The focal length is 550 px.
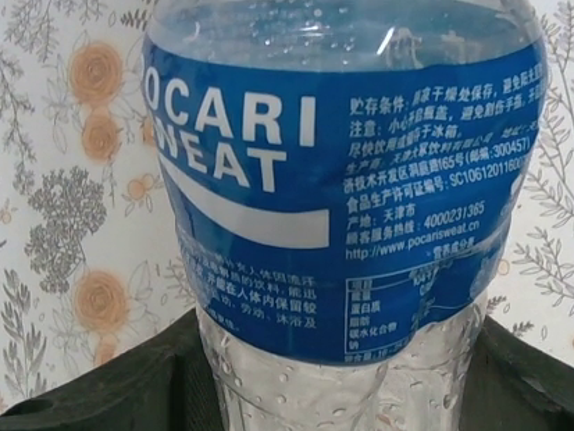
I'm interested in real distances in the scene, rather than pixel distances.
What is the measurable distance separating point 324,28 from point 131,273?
1.032 ft

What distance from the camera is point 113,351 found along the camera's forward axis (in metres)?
0.361

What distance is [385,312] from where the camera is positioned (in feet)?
0.261

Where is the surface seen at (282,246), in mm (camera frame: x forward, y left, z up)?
(74, 0, -4)

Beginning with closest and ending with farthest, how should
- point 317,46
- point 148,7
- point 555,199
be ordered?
1. point 317,46
2. point 555,199
3. point 148,7

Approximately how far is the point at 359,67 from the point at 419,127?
1.1 centimetres

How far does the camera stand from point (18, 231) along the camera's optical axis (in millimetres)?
384

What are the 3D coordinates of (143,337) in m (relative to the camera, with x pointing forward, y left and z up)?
(0.353, 0.091, -0.078)

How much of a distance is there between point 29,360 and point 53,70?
19.6cm

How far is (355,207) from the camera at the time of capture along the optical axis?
6.9cm

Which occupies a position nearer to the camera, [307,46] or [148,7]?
[307,46]

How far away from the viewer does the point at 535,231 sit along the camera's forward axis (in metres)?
0.278

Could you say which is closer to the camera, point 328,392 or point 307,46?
point 307,46

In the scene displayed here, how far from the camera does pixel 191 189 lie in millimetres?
78

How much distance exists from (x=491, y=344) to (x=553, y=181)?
8.06 inches

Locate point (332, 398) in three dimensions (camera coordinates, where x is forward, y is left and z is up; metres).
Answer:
(0.091, -0.008, -0.031)

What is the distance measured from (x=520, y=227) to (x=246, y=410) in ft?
0.734

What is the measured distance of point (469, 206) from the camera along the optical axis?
0.075m

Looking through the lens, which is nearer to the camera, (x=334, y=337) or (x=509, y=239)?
(x=334, y=337)

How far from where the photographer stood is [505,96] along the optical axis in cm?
7.0

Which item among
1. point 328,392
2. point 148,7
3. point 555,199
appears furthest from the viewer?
point 148,7

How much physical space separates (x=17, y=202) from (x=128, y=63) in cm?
12.3

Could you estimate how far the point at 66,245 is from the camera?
1.220 ft
